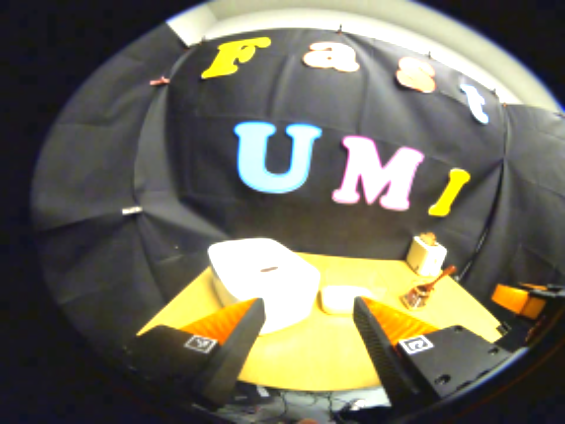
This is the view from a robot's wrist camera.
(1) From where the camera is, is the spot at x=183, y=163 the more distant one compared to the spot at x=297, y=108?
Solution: Yes.
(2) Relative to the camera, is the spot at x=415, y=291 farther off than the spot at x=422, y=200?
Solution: No.
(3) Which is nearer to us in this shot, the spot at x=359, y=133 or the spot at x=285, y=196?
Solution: The spot at x=359, y=133.
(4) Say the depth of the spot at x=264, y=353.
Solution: 13.3 inches.
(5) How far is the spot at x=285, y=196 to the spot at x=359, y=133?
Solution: 16.6 inches.
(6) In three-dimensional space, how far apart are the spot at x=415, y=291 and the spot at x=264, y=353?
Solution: 20.8 inches.
